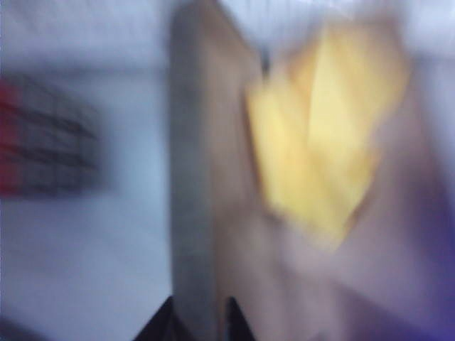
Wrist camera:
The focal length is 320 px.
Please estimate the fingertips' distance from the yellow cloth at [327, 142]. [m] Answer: 0.098 m.
